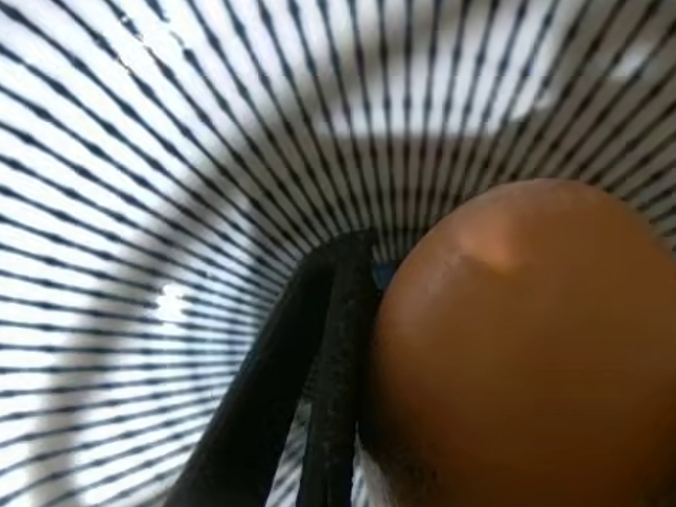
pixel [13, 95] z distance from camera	12.6 cm
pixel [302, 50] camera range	12.7 cm
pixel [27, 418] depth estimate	14.6 cm
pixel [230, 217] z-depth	13.9 cm
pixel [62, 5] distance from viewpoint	12.1 cm
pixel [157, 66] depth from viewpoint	12.7 cm
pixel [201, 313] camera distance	14.5 cm
